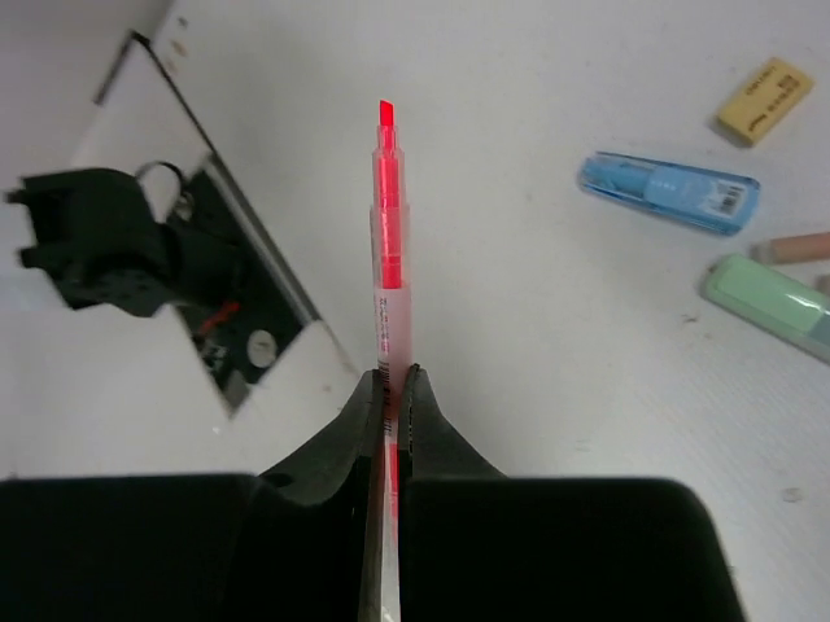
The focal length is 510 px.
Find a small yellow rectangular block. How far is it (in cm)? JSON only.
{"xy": [764, 100], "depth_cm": 23.0}
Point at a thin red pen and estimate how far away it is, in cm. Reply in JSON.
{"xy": [387, 246], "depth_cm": 12.6}
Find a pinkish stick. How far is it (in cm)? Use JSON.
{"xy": [798, 246], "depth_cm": 22.5}
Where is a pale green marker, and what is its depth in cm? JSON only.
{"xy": [772, 301], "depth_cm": 22.2}
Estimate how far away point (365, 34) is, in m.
0.37
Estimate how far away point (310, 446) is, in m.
0.09
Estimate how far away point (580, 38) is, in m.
0.29
